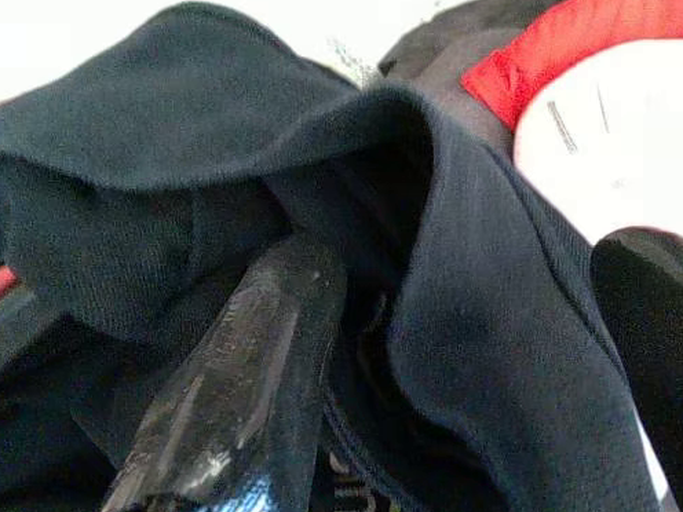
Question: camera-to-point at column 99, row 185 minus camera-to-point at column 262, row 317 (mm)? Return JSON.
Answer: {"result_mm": 26}

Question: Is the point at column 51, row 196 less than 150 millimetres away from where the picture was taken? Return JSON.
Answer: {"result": true}

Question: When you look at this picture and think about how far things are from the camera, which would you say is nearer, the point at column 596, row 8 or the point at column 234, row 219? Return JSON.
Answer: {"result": "point at column 234, row 219"}

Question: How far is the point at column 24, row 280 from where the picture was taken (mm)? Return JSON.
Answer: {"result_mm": 103}

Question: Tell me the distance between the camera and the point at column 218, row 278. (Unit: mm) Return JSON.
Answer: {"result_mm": 103}

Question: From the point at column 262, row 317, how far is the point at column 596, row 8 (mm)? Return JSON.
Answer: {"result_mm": 736}

